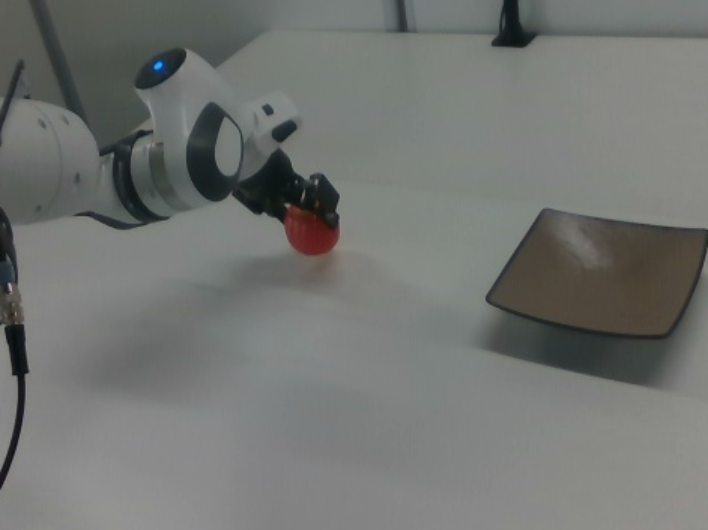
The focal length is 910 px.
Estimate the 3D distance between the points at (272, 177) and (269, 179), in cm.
0.4
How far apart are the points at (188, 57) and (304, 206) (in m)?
0.274
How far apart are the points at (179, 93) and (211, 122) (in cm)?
4.6
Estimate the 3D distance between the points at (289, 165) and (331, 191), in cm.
6.7
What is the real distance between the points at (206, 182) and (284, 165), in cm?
19.0
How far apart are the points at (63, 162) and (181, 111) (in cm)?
24.0
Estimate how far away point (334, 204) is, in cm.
119.1
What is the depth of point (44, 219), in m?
0.790
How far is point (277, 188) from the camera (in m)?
1.147
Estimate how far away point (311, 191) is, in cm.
115.4
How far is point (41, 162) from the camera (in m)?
0.743
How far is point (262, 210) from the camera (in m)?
1.256
